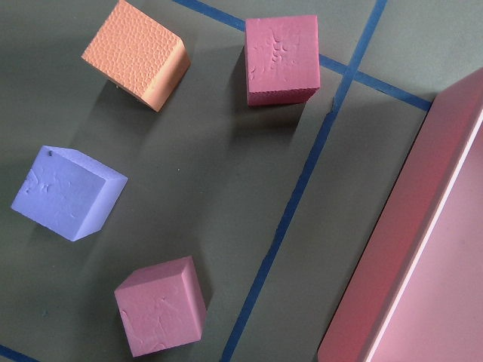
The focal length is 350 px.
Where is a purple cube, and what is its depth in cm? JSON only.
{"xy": [69, 192], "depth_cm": 28.8}
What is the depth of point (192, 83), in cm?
34.4
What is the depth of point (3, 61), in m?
0.34
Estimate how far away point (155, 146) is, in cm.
34.5
